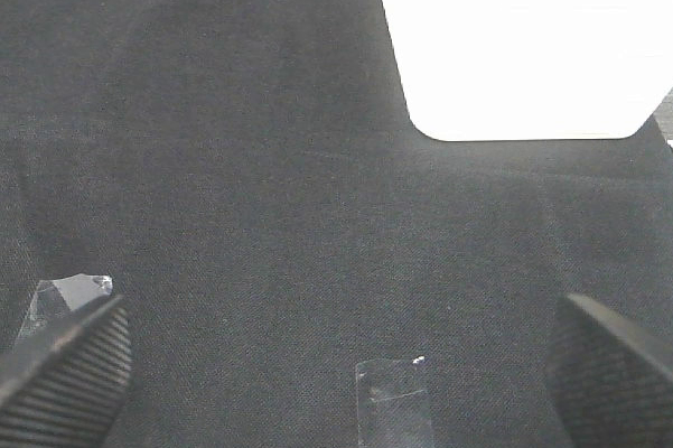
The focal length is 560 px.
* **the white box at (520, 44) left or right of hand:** right
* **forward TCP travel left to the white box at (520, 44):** 31.3 centimeters
